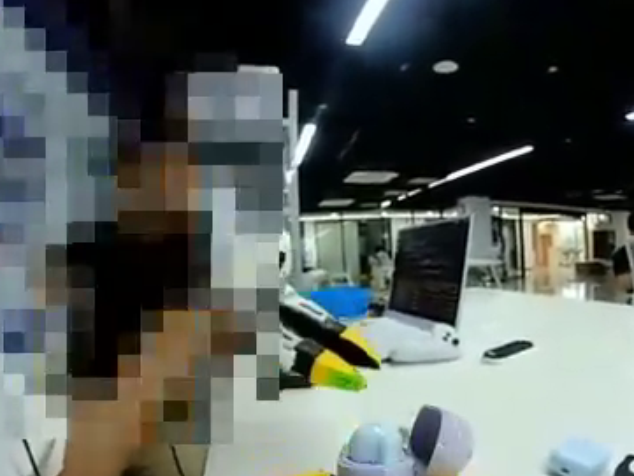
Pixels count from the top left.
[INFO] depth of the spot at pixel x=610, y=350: 0.49 meters
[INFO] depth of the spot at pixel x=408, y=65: 3.01 meters
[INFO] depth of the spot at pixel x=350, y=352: 0.34 meters
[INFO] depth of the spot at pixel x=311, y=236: 5.59 meters
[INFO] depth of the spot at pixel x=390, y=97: 3.59 meters
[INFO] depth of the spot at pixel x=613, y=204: 4.28 meters
